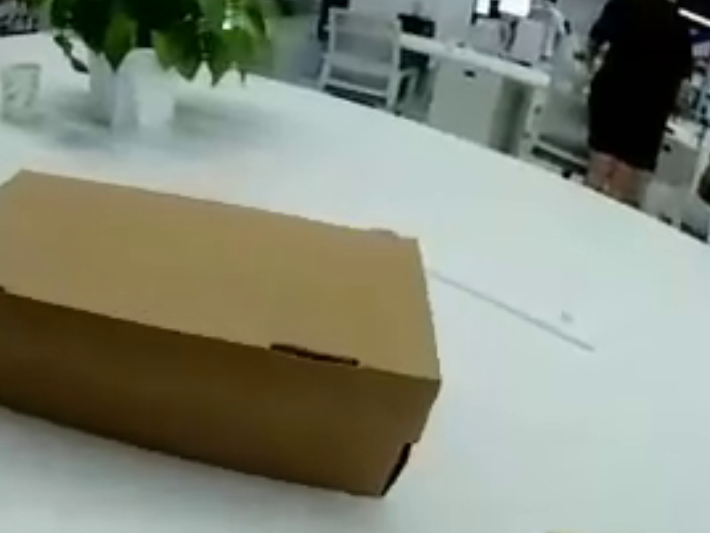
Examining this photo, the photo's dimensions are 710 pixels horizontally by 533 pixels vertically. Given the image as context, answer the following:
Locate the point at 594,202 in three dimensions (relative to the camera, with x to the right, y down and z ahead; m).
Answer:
(0.441, -0.114, 0.954)

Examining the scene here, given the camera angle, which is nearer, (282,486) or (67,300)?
(67,300)

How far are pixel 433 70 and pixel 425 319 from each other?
321.0 cm

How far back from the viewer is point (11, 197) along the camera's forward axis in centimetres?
32.3

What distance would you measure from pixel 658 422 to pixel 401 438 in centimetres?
28.0

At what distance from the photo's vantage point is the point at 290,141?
0.85 meters

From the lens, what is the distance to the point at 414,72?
3.42m

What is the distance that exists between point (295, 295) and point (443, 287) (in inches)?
10.66

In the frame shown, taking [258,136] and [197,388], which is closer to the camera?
[197,388]

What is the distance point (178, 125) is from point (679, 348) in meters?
0.77

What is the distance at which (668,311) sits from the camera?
61.6cm

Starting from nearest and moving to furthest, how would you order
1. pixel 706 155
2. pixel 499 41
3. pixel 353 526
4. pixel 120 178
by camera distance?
1. pixel 353 526
2. pixel 120 178
3. pixel 706 155
4. pixel 499 41

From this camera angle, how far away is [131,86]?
74.1 centimetres

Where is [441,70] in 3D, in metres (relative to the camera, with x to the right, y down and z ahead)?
(0.529, -1.123, 3.095)

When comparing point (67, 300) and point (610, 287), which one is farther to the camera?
point (610, 287)

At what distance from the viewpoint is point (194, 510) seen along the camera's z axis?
260 millimetres

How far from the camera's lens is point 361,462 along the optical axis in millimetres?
283

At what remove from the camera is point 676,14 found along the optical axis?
222.9 centimetres

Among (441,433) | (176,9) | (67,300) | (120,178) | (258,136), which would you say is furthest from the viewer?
(258,136)

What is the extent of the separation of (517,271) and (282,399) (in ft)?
1.36

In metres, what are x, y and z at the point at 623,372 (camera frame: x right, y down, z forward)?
(0.253, 0.094, 0.473)

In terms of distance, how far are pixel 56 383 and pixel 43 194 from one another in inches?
5.65

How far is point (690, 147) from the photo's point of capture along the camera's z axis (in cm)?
261.4
